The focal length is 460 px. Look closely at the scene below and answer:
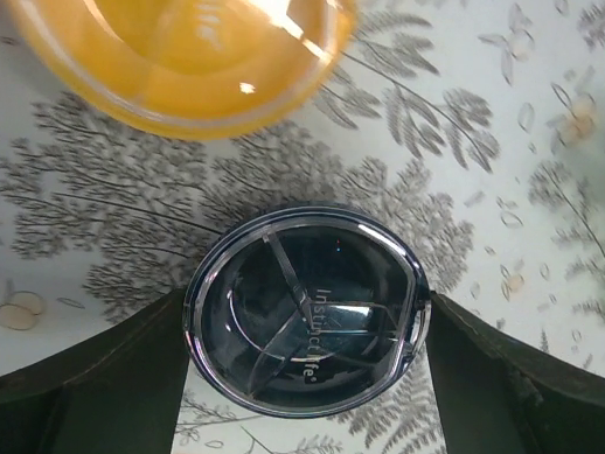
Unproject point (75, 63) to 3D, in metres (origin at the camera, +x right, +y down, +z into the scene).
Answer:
(-0.048, -0.035, 0.099)

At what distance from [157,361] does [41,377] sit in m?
0.04

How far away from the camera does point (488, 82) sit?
144mm

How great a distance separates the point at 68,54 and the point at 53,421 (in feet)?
0.24

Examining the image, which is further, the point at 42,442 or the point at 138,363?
the point at 138,363

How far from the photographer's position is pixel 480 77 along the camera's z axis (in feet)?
0.47

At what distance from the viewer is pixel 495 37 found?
13.8 cm

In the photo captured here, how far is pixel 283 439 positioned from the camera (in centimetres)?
19.3

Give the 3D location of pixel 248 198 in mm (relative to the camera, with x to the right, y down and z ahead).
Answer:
(-16, -8, 141)

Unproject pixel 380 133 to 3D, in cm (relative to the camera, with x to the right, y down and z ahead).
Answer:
(2.4, -2.9, 14.3)

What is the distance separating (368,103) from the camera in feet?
0.45

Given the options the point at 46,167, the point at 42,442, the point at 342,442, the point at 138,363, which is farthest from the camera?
the point at 342,442

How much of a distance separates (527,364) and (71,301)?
127 millimetres

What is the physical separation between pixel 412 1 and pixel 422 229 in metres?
0.07

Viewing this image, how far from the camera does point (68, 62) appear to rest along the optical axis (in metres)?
0.10

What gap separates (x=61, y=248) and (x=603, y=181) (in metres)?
0.19

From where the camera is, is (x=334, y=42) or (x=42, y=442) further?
(x=334, y=42)

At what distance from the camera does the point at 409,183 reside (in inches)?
6.02

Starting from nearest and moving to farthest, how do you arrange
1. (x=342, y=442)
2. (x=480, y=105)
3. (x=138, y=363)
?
(x=138, y=363), (x=480, y=105), (x=342, y=442)

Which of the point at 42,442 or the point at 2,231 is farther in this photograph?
the point at 2,231

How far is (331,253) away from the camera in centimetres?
12.9

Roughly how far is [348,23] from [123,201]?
0.254 feet

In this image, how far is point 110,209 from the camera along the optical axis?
0.433 ft
